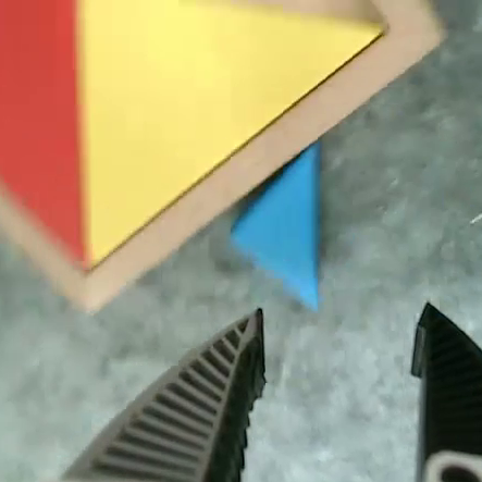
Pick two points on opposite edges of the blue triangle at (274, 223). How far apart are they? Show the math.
True size ≈ 2.4 cm
Opposite edges: (233, 223), (320, 225)
Apparent size = √((320 − 233)² + (225 − 223)²) = 87 px
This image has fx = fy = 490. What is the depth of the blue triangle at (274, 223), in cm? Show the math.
Depth = focal length × true size / apparent size = 490 × 2.4 / 87 = 13.5 cm
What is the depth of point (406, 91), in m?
0.128
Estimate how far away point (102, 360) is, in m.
0.161
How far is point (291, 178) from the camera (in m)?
0.128
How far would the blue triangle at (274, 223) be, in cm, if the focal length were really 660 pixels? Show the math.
Depth = focal length × true size / apparent size = 660 × 2.4 / 87 = 18.2 cm
